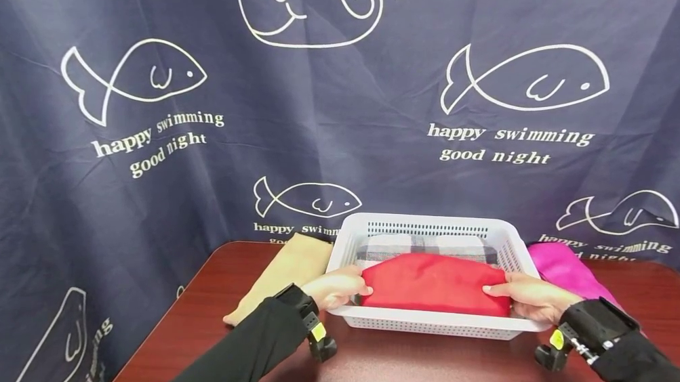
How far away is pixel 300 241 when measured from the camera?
684 mm

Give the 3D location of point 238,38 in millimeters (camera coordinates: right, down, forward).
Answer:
(-157, -262, 505)

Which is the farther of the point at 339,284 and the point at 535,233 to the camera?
the point at 535,233

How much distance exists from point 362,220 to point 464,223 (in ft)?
0.733

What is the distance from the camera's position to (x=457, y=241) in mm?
603

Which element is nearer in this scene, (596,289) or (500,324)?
(500,324)

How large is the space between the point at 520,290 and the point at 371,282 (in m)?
0.222

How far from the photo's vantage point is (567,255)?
1.954 ft

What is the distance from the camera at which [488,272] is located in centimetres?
48.7

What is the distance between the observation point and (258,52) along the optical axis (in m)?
0.509

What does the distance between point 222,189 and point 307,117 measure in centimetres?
29.1

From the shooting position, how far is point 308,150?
23.59 inches

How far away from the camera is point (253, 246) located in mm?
840

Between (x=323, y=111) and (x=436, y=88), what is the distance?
193 mm

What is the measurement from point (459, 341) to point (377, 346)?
0.463ft

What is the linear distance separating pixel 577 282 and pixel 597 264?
185 millimetres

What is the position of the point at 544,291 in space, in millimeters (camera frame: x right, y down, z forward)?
(270, 148, 395)

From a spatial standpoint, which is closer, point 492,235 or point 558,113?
point 558,113

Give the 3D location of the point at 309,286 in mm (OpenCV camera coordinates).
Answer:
(-39, 138, 419)

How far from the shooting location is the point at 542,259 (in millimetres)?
588

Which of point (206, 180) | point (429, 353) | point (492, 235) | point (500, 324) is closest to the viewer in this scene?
point (500, 324)

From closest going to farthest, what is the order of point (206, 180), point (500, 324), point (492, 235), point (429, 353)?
1. point (500, 324)
2. point (429, 353)
3. point (492, 235)
4. point (206, 180)

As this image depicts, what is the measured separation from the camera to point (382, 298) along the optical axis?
495mm
